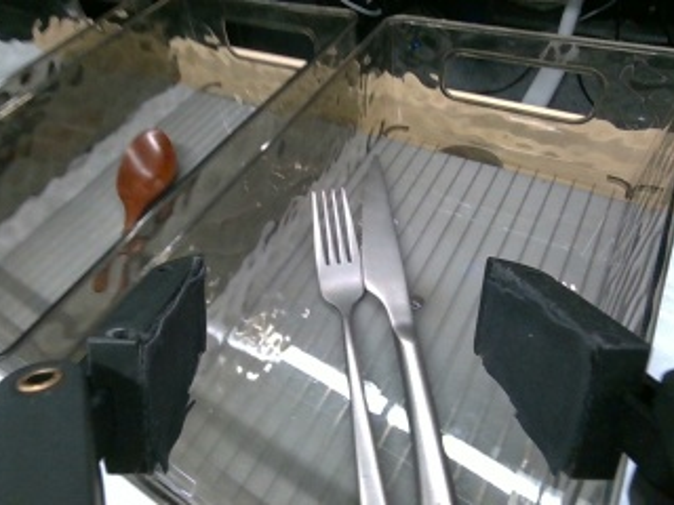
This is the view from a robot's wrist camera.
Checking the steel fork at column 340, row 285 against the brown spoon at column 140, row 179, the one with less depth is the steel fork.
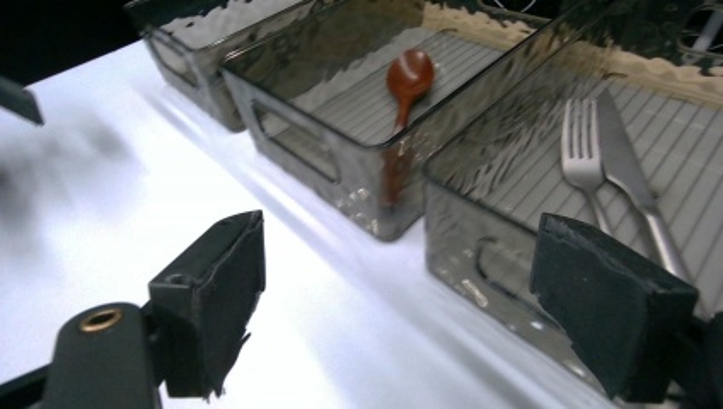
Checking the spot at column 103, row 142 against the knife at column 626, row 167, the one with less depth is the knife at column 626, row 167.
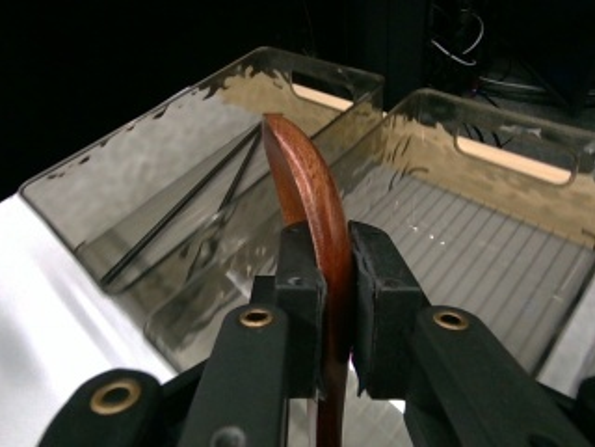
Checking the spot at column 497, row 34 against the spot at column 298, row 287, the one with less depth is the spot at column 298, row 287.
